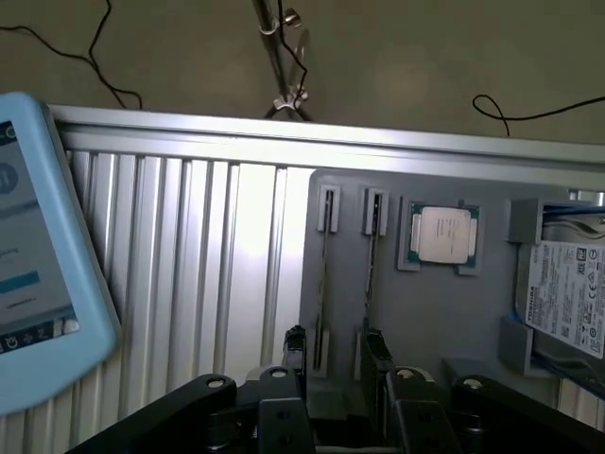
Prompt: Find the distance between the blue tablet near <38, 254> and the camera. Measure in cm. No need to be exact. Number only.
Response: 27

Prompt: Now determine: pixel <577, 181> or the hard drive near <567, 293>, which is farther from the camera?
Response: pixel <577, 181>

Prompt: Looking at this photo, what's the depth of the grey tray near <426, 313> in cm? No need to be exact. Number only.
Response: 29

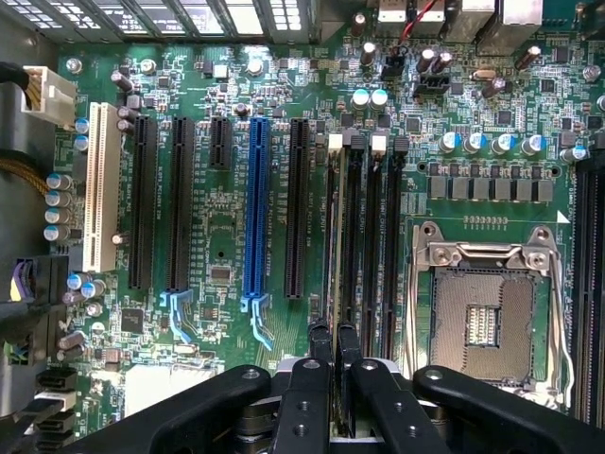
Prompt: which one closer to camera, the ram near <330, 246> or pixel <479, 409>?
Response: pixel <479, 409>

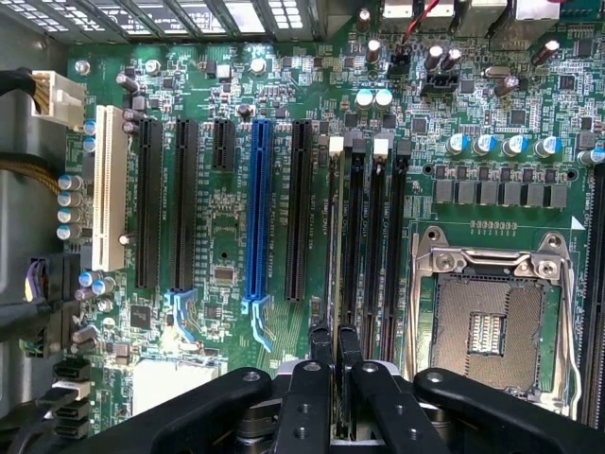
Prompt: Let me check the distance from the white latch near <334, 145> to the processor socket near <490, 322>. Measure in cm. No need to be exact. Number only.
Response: 11

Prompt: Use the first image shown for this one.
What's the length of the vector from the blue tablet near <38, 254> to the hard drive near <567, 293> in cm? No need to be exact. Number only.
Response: 36

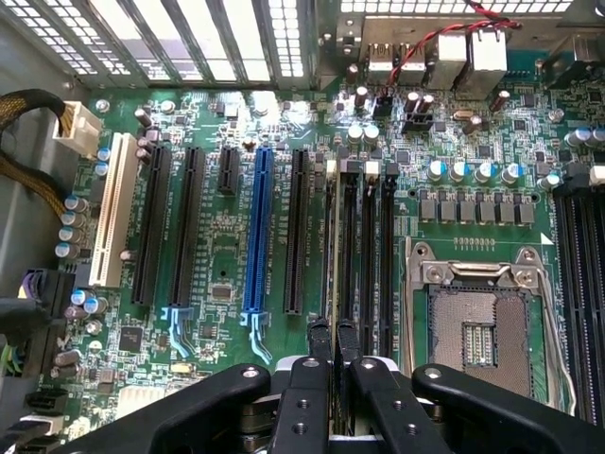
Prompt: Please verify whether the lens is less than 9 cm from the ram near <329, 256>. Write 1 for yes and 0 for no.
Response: 0

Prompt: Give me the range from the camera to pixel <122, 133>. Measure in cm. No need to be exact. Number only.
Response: 22

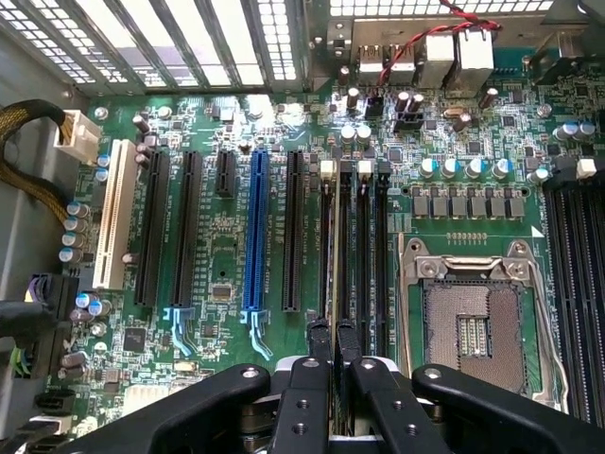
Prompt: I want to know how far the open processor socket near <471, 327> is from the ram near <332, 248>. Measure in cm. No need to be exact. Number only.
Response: 8

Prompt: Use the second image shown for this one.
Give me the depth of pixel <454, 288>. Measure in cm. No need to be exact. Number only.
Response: 19

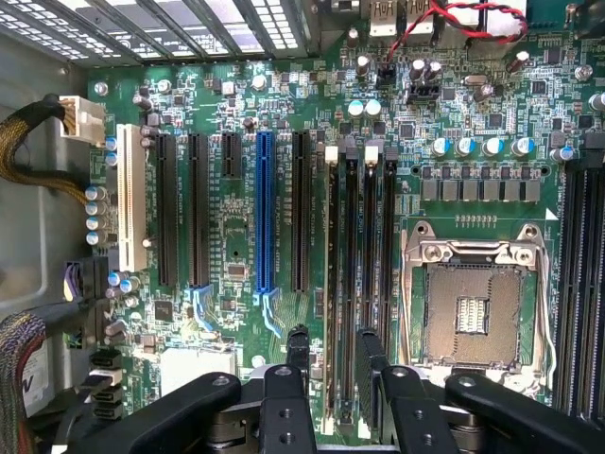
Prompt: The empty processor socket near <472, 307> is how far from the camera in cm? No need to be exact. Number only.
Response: 20

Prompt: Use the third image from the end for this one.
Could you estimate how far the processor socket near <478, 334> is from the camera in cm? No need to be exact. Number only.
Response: 19

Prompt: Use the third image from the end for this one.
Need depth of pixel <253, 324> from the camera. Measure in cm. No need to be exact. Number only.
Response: 18

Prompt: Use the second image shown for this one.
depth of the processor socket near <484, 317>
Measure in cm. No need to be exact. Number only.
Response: 19

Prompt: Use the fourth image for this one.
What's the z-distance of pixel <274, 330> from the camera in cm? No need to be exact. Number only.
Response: 19

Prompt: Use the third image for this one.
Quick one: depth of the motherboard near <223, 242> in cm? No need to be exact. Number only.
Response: 20

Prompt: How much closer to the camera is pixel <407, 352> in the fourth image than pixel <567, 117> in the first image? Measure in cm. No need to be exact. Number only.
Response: 96

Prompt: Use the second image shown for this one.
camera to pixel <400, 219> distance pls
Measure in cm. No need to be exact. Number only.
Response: 19

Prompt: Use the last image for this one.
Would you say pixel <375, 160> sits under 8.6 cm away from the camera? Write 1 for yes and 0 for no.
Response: 0

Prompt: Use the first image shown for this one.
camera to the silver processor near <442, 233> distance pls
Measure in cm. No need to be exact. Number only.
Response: 28

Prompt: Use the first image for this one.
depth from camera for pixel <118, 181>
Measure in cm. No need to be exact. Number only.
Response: 31

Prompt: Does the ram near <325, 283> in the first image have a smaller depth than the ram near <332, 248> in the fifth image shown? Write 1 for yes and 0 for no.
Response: 0

